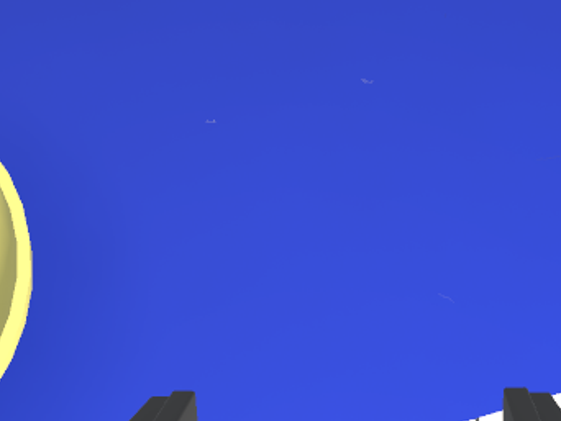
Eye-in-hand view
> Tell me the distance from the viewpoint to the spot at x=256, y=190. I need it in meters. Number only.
0.249
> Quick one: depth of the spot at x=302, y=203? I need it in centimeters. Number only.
24.8
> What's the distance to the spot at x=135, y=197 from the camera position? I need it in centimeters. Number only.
24.7
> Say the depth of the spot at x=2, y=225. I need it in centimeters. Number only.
21.6
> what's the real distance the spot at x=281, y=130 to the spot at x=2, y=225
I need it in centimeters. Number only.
9.3
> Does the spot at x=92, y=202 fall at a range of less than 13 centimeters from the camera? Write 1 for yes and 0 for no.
0
